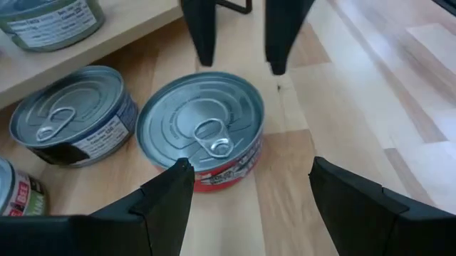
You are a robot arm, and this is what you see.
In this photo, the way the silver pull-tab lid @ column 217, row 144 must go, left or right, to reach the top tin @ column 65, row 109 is left.
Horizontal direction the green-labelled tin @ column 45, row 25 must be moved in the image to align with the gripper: right.
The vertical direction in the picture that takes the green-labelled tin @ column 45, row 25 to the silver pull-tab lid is down.
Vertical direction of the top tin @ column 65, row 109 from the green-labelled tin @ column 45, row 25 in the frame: down
